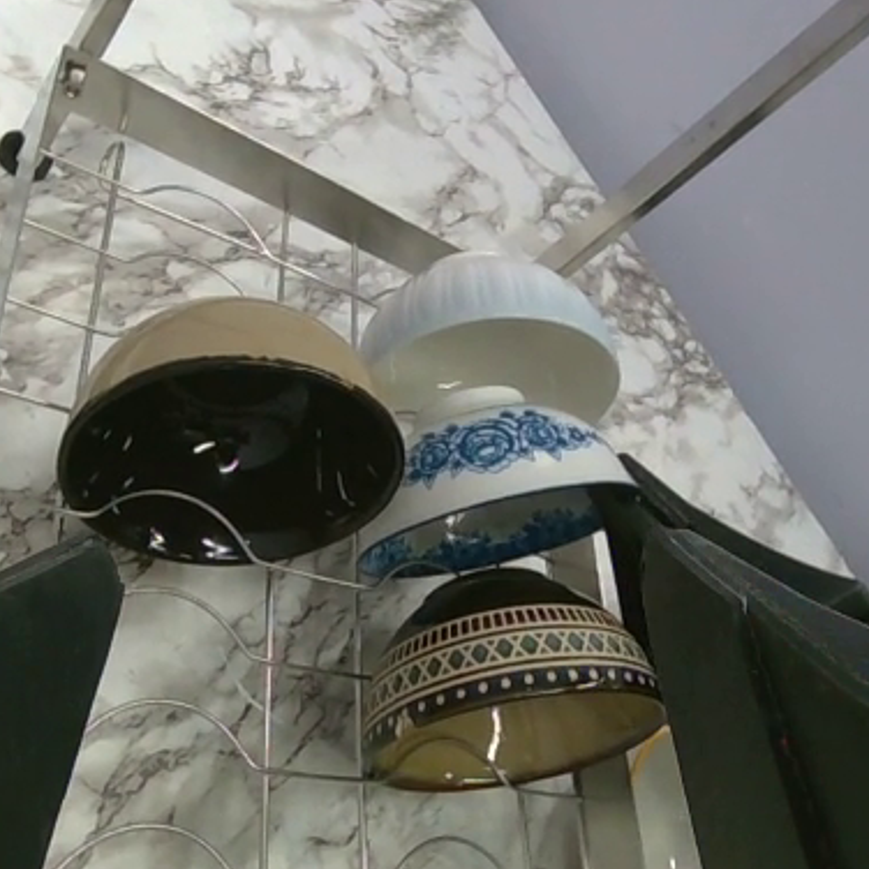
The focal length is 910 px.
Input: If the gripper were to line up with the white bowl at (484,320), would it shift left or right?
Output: right
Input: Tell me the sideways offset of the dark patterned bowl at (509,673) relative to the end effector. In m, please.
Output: 0.035 to the right
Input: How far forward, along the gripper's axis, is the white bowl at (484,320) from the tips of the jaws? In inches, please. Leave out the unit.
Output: 7.1
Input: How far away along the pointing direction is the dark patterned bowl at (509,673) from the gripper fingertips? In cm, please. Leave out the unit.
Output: 4.6
